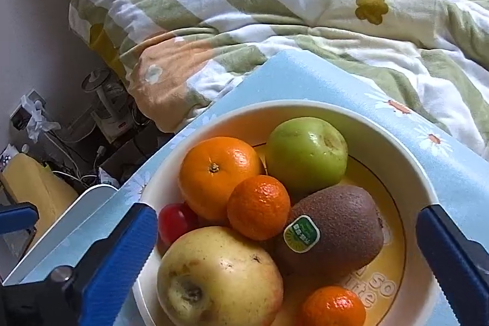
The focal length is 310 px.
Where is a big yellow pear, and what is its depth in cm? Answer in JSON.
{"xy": [218, 283], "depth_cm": 13.0}
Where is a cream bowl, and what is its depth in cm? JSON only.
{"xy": [404, 174], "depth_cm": 18.7}
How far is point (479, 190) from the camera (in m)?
0.196
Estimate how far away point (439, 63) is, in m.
0.479
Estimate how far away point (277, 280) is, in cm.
15.1
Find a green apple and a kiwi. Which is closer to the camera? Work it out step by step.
Green apple: at (306, 156), depth: about 18.0 cm
Kiwi: at (331, 230), depth: about 15.2 cm
Comparison: 15.2 < 18.0
Closer: kiwi
